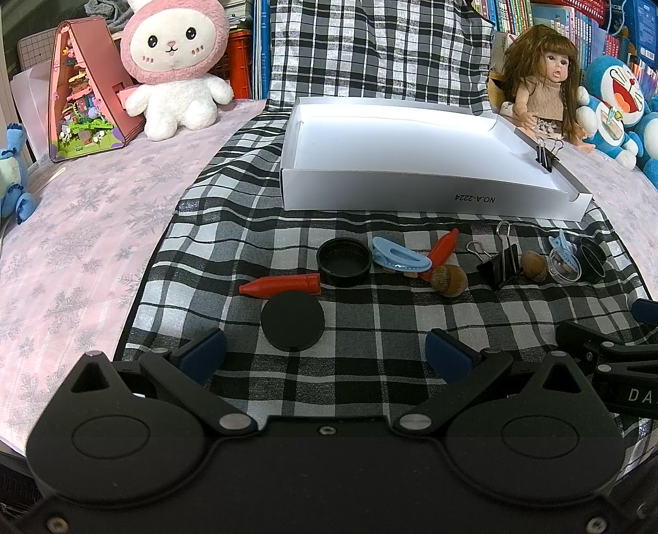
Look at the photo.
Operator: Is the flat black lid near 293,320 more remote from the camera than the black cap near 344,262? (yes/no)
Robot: no
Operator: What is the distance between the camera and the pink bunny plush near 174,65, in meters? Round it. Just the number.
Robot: 0.33
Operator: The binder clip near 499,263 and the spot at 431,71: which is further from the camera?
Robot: spot at 431,71
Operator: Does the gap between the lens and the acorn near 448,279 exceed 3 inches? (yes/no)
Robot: yes
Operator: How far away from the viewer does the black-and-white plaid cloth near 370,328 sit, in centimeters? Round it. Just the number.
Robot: 16
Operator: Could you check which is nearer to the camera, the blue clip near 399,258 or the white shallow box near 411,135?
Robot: blue clip
